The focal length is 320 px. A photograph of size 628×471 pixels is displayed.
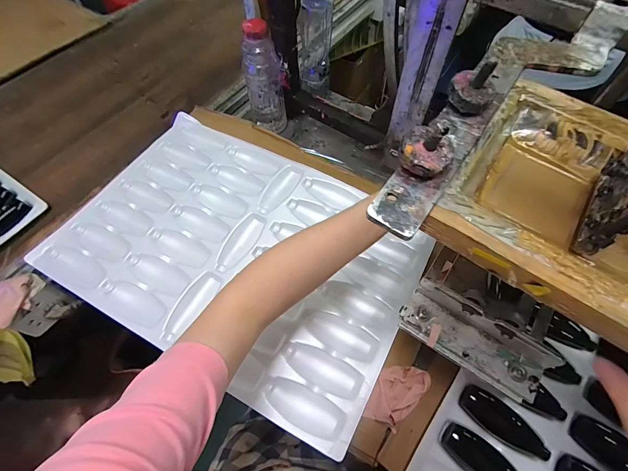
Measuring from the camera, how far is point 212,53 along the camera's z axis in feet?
2.926

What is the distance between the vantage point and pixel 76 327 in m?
1.112

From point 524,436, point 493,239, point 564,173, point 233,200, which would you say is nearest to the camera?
point 493,239

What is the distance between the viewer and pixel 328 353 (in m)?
0.442

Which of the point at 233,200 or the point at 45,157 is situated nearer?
the point at 233,200

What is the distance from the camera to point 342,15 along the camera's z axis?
3.133 feet

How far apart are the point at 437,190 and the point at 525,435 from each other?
385mm

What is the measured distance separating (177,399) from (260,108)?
521 millimetres

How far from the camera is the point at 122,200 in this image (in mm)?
566

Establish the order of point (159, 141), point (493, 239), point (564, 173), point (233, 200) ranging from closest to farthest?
1. point (493, 239)
2. point (564, 173)
3. point (233, 200)
4. point (159, 141)

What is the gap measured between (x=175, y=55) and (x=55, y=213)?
510 millimetres

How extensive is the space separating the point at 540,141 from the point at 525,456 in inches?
13.97

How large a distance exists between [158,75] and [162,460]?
0.878m

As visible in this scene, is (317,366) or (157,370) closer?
(157,370)

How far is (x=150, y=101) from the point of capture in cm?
78.7

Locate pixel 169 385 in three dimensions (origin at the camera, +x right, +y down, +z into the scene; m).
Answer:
(-0.103, 0.108, 0.233)

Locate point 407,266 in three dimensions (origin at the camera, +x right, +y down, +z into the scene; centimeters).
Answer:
(14.8, 5.0, 50.0)

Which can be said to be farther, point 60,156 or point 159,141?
point 60,156

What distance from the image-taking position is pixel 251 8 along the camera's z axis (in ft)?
1.695

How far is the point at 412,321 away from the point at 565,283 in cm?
16.7

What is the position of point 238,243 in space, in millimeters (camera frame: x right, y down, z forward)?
(-118, 13, 516)

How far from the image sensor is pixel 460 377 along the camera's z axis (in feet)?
1.285

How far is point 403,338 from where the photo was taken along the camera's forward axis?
45.8 centimetres
